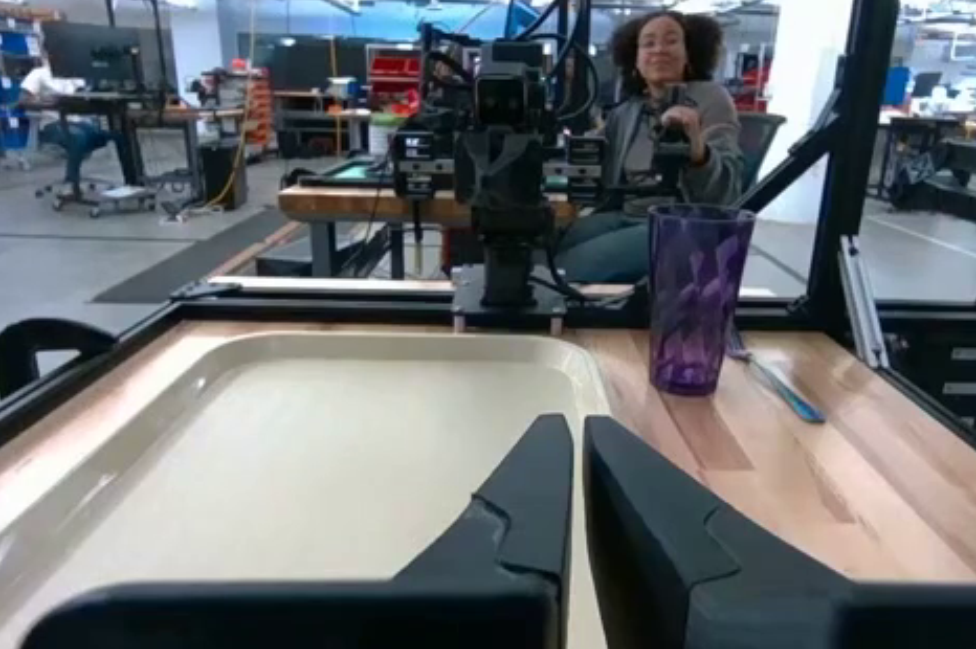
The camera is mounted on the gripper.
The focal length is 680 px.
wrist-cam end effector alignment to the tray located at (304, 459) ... 170 mm to the left; 191 mm down
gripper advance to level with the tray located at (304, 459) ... 319 mm
